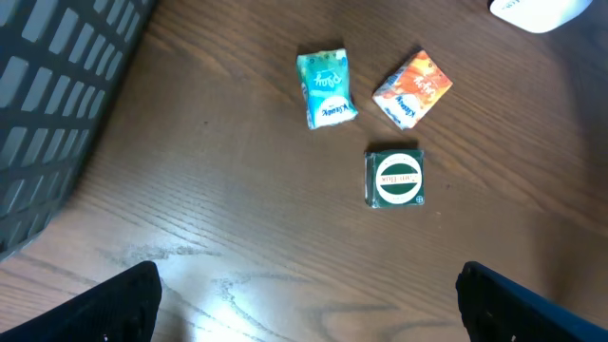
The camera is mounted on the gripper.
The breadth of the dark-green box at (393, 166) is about 6.5 centimeters.
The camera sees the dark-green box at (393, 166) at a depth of 34.1 centimeters.
